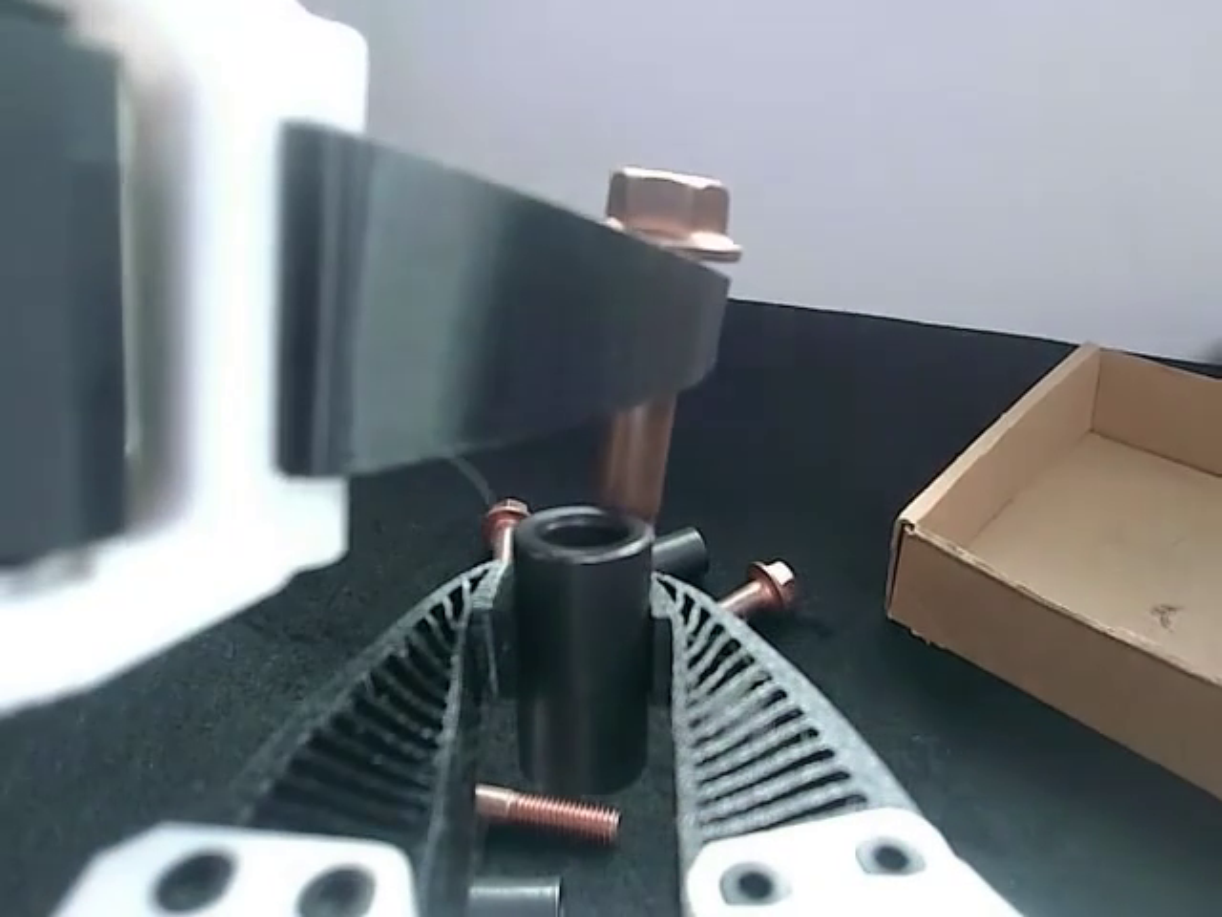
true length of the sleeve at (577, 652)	0.041 metres.
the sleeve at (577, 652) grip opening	0.019 metres.
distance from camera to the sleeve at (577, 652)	0.117 metres.
